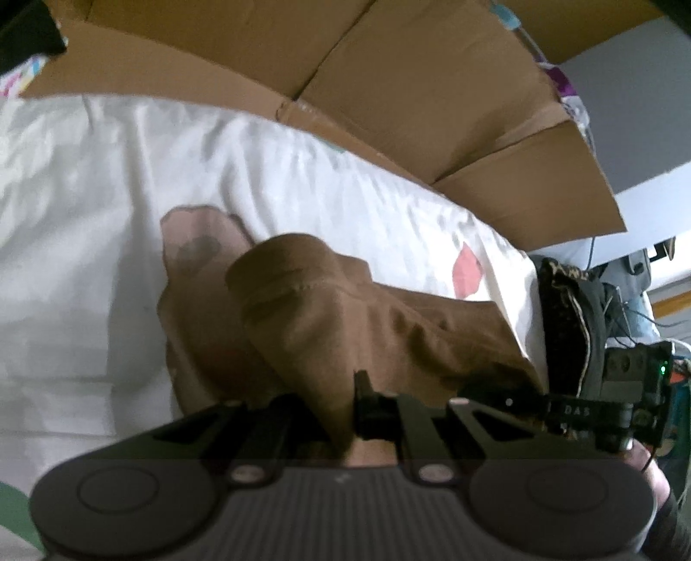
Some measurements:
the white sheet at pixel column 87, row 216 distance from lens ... 13.0 centimetres.
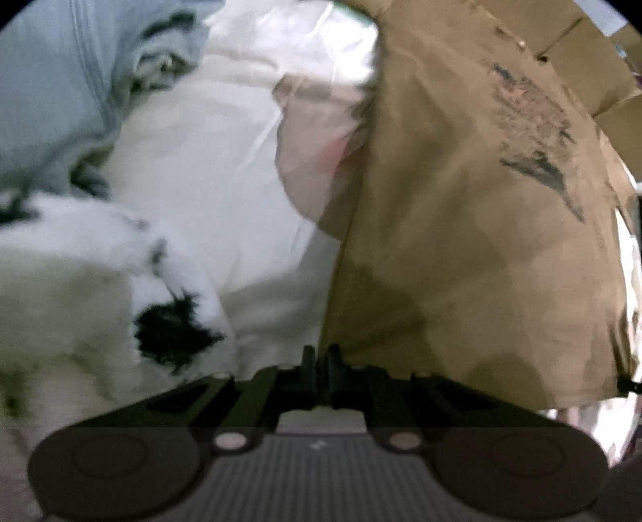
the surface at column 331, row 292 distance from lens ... 20.3 centimetres.
